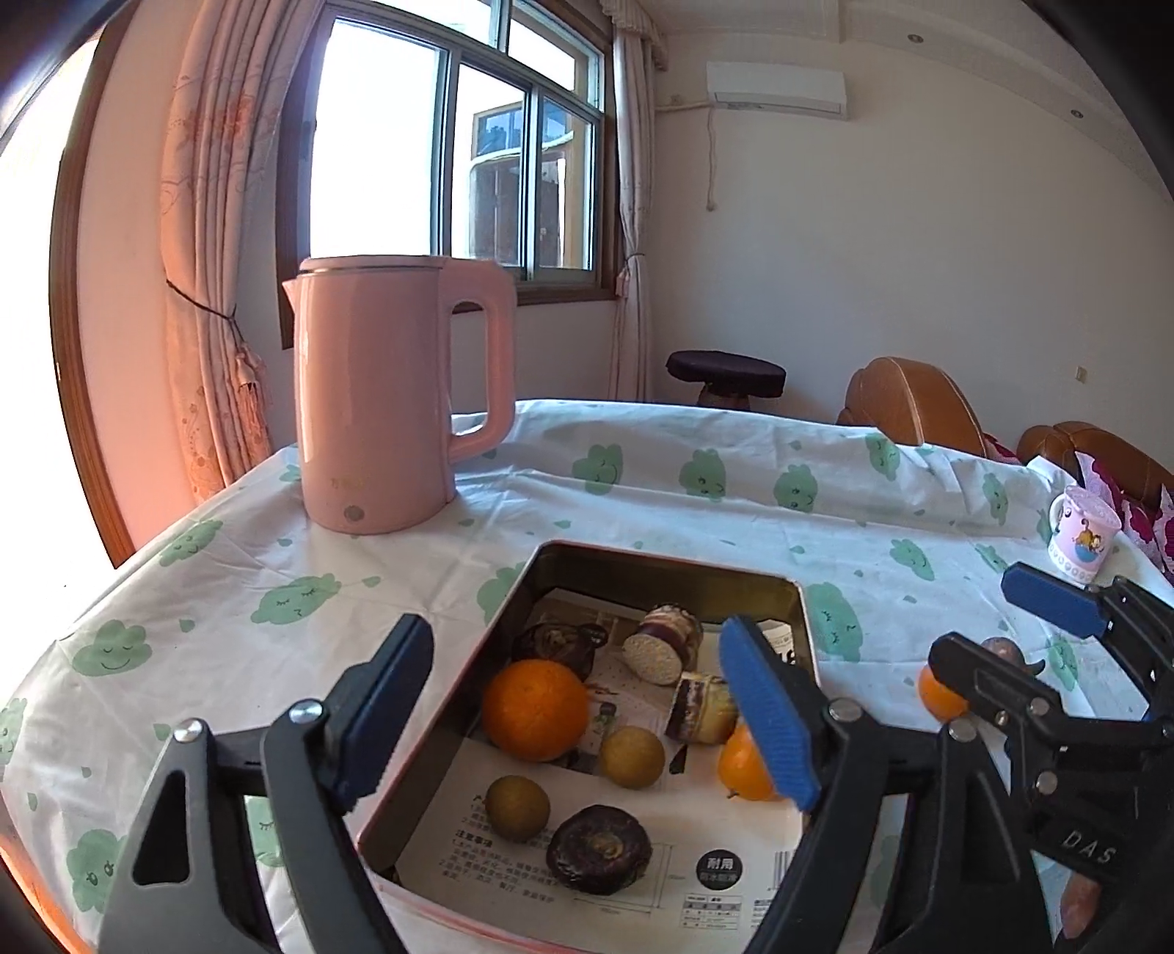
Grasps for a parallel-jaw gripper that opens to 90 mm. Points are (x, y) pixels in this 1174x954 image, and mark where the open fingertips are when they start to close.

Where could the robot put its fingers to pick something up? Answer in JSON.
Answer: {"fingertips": [[620, 711], [645, 827]]}

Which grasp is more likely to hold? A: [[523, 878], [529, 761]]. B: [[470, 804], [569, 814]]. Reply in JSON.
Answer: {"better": "B", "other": "blocked"}

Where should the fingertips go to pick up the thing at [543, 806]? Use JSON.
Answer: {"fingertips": [[473, 810], [566, 821]]}

